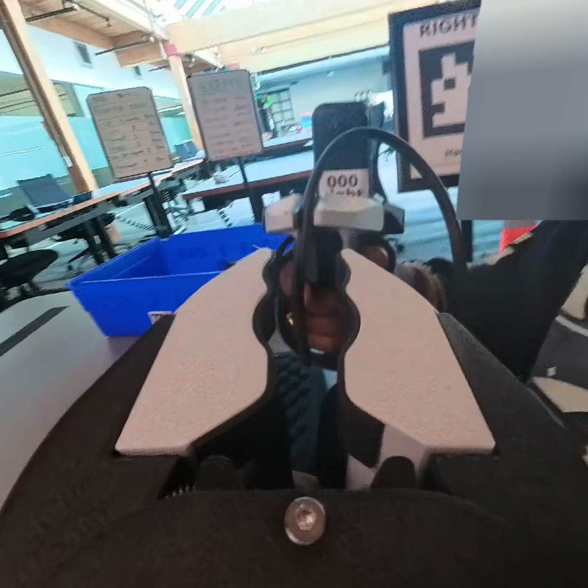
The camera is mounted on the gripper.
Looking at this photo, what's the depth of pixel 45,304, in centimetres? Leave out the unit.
81.1
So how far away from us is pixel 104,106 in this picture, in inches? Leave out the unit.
55.0
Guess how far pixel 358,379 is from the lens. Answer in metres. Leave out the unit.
0.076
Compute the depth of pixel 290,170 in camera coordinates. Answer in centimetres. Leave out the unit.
187.3
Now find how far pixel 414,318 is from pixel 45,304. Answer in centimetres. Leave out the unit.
92.6
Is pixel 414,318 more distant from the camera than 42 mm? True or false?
true
